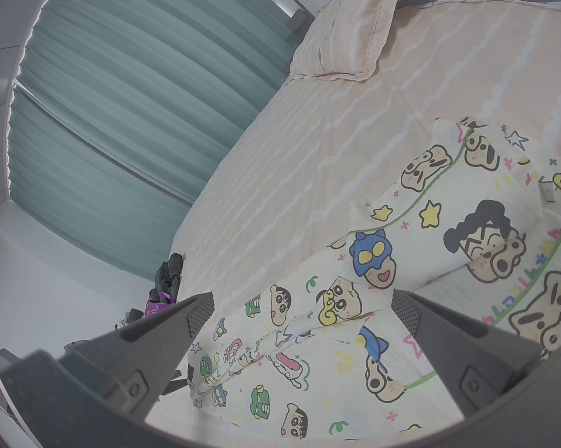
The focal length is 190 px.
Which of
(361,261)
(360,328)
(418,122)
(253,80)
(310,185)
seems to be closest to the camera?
(360,328)

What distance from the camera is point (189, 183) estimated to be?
5.319 ft

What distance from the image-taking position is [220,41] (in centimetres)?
95.9

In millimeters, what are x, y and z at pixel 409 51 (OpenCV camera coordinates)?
(243, -328, 222)

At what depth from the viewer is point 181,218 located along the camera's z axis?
6.046 feet

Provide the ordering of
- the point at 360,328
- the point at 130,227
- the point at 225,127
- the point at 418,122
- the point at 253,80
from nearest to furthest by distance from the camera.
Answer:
the point at 360,328 → the point at 418,122 → the point at 253,80 → the point at 225,127 → the point at 130,227

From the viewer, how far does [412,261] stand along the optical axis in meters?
0.118

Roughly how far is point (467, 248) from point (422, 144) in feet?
0.438

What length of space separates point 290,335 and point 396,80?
15.59 inches

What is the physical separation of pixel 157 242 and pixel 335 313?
91.38 inches

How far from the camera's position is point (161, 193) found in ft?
5.326

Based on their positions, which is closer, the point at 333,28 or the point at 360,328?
the point at 360,328

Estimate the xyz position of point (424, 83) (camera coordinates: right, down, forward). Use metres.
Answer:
(0.205, -0.198, 0.179)

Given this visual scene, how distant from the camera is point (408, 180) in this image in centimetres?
14.8

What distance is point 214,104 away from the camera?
124.6 cm

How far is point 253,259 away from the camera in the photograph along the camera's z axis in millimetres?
352

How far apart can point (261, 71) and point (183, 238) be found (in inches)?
52.00

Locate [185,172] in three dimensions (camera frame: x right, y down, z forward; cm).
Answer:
(-84.8, -43.5, 155.1)

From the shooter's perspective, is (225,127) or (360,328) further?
(225,127)

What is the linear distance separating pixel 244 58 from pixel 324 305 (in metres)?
1.603

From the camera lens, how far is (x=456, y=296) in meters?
0.085

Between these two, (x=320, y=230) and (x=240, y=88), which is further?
(x=240, y=88)

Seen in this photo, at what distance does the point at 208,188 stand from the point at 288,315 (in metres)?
1.174
